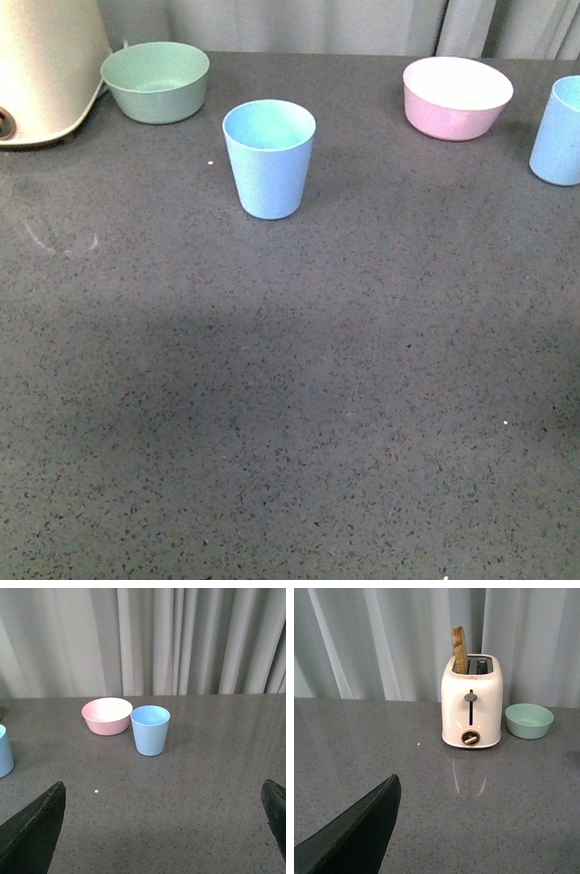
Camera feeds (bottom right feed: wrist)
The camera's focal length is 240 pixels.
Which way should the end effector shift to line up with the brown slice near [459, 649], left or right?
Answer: Left
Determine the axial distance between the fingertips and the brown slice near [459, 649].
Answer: Around 0.434m
